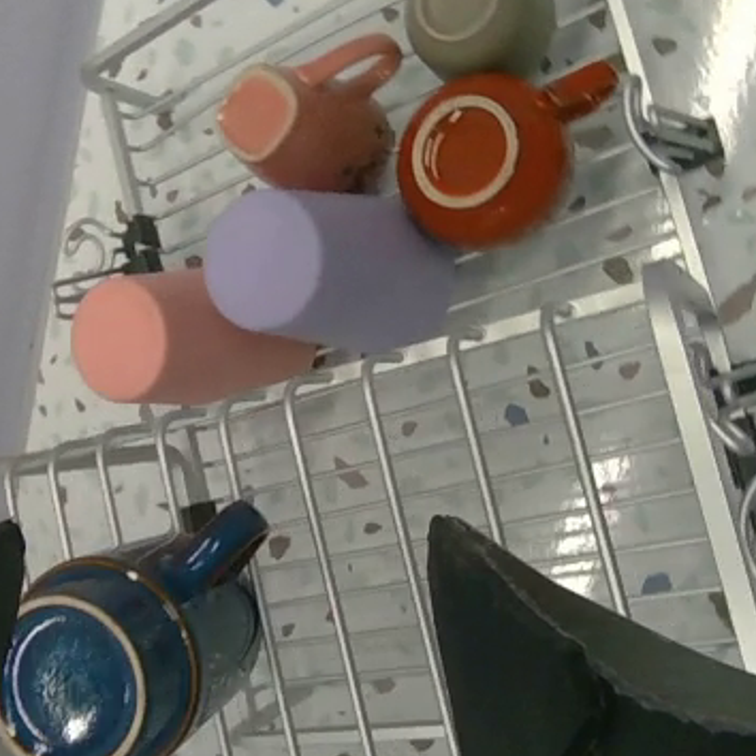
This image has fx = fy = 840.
What's the distance from the claw tips to the lavender tumbler at (336, 270)? (Unit: millimeters)
219 millimetres

I want to know the distance between the gripper fingertips and the beige cup at (479, 11). (Unit: millimeters)
319 millimetres

Horizontal alignment with the pink tumbler at (152, 338) requires moving which way, left or right?
left

Do we move right or left to line up with the dark blue-black cup at (137, 637)?
left

Estimate how much forward motion is left before the fingertips come level with the pink tumbler at (152, 338). (Unit: millimeters)
198 millimetres

